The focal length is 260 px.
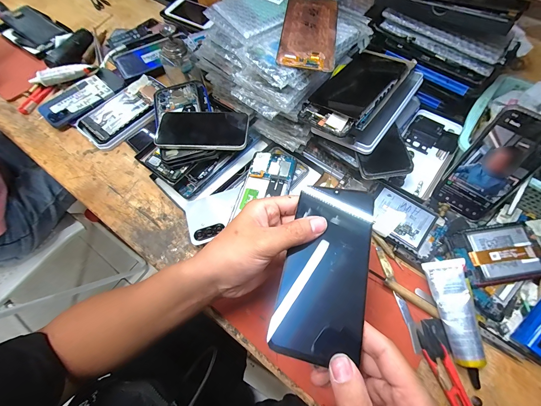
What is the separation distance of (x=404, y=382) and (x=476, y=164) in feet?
0.986

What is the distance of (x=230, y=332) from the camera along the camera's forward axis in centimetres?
32.9

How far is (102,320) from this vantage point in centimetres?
27.4

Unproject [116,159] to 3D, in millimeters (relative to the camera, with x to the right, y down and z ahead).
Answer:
(-264, -75, 448)

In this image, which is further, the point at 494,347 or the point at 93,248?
the point at 93,248

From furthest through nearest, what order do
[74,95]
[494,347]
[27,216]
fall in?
[27,216] → [74,95] → [494,347]

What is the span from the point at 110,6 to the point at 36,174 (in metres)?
0.433

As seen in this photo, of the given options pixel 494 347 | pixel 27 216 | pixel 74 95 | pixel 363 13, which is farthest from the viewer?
pixel 27 216

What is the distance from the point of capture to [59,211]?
66.2cm

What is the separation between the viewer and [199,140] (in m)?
0.398

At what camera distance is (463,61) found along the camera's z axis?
0.368 meters

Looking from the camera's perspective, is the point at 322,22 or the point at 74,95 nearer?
the point at 322,22

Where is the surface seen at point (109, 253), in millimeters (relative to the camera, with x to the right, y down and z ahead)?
(-648, 203, 1044)

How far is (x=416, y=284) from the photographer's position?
0.343 m

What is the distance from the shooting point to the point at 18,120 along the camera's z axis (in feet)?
1.552

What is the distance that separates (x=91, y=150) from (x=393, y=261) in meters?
0.520

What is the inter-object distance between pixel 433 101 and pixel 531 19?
139 mm

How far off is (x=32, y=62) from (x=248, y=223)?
597mm

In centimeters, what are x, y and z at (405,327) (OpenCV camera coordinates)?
(16.6, 15.3, 31.8)

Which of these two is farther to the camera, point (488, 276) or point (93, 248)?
point (93, 248)

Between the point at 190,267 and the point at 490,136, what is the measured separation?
1.275 ft

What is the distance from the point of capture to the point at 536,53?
37.4 cm

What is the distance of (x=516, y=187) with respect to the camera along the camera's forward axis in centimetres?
33.3
